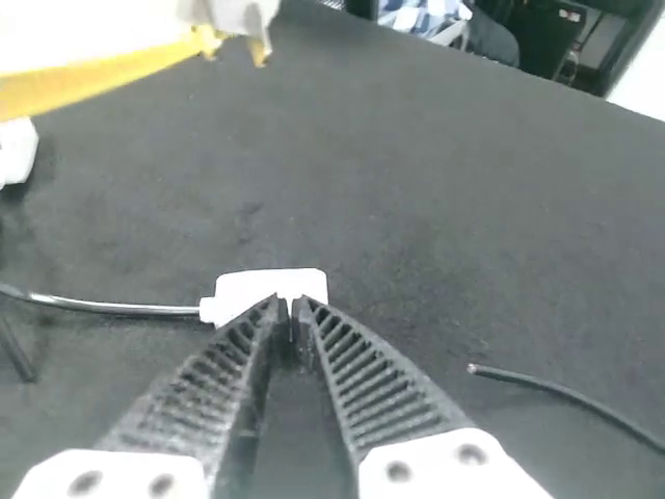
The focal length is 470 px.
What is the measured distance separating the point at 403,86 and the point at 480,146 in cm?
8.9

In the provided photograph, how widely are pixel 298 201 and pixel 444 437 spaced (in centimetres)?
22.0

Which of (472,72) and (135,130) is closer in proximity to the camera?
(135,130)

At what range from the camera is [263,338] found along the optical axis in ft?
0.38

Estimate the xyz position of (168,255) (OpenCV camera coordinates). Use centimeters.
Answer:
(-8.5, 0.6, 25.4)

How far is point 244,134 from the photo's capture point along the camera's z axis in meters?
0.33

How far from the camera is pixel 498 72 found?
426 mm

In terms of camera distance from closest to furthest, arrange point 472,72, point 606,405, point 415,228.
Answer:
point 606,405
point 415,228
point 472,72

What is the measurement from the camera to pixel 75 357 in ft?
0.69

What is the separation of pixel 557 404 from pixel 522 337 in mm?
36

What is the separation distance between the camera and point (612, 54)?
1397 millimetres

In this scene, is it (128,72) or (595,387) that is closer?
(128,72)

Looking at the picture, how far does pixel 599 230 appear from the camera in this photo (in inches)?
11.81

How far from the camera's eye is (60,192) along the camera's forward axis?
0.28 metres

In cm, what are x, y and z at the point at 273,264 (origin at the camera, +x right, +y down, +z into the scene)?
(-2.9, 1.1, 25.6)

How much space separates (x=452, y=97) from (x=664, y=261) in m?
0.20

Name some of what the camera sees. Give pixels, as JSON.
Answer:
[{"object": "white socket", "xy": [267, 287]}]

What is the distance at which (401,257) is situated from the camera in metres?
0.27
